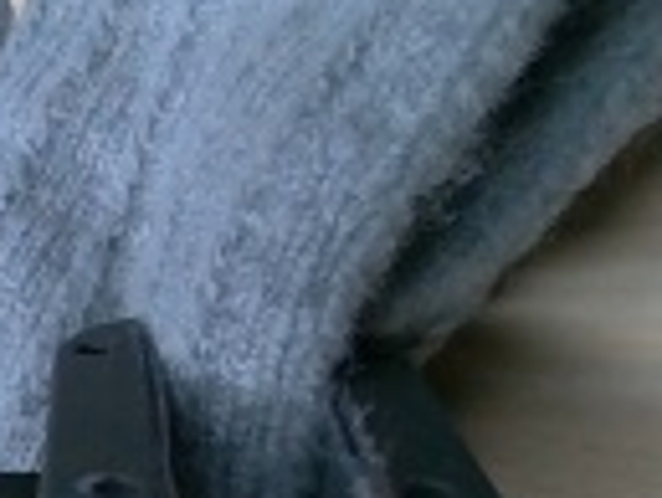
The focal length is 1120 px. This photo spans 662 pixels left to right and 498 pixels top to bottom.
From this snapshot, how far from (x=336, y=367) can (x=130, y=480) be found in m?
0.024

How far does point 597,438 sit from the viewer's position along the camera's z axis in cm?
11.7

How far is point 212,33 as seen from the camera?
4.32 inches

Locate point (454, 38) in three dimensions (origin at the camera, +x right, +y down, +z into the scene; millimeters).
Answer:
(9, -16, 92)

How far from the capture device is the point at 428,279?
0.095 metres

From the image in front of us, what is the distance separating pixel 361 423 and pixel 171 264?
0.082 ft

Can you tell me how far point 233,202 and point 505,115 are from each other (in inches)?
0.91

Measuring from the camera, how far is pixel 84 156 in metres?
0.116

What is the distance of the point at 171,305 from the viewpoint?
0.097 meters

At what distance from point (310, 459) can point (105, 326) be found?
22 millimetres

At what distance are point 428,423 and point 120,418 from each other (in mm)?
22

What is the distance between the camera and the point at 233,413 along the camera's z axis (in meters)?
0.090

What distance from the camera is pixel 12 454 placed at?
101 millimetres

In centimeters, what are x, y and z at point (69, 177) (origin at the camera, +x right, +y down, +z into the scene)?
(-2.8, -0.8, 11.5)

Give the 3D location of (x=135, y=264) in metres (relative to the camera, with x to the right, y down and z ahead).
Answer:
(-0.018, 0.001, 0.103)

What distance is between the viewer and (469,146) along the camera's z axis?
0.310ft

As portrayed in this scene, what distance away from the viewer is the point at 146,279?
10.0cm
